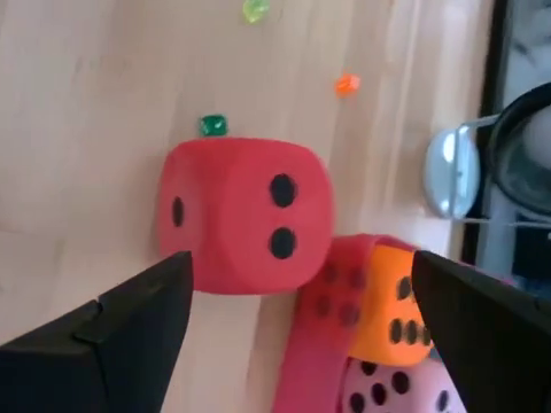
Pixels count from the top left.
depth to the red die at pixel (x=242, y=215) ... 17.8 centimetres
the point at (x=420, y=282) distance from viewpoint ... 10.4 centimetres
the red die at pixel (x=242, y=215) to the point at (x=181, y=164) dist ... 5.0 centimetres
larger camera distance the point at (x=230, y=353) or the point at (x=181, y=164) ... The point at (x=230, y=353)
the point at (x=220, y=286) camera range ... 18.0 centimetres
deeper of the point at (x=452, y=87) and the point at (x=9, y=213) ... The point at (x=452, y=87)
